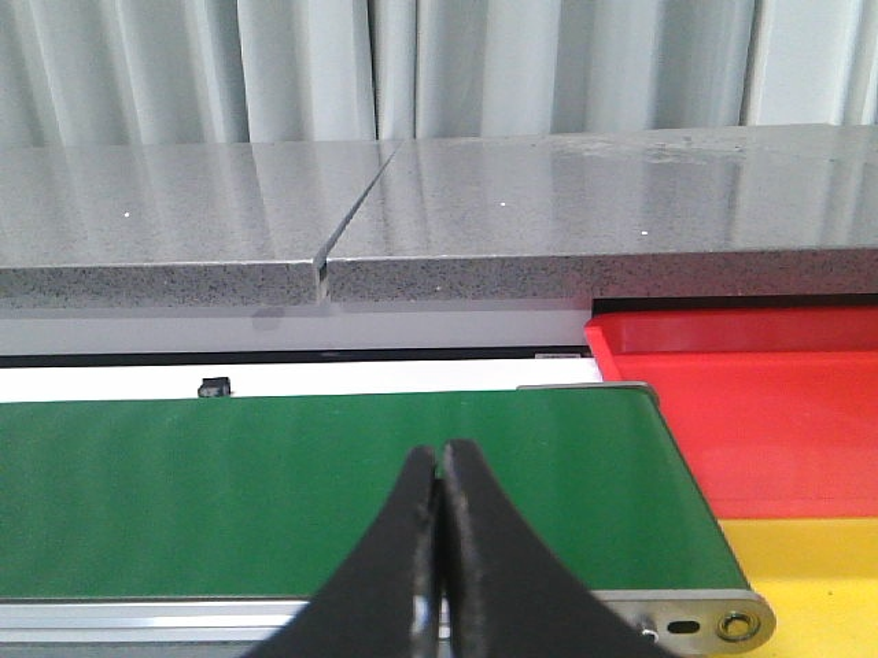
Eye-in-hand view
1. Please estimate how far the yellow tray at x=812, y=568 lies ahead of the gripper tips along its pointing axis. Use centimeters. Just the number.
17.5
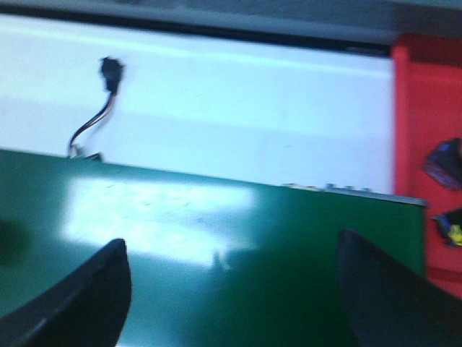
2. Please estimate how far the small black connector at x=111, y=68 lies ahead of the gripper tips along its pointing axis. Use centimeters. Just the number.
29.6
